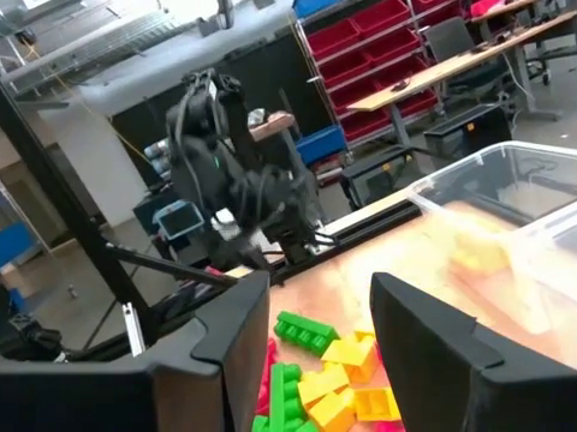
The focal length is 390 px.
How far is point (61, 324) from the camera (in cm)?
375.9
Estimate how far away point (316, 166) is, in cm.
381.7
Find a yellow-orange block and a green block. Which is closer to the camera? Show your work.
Yellow-orange block: pixel (332, 412), depth ≈ 44.0 cm
Green block: pixel (303, 331), depth ≈ 60.9 cm
Compare the depths: 44.0 < 60.9
Closer to the camera: yellow-orange block
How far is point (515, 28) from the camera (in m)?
3.468
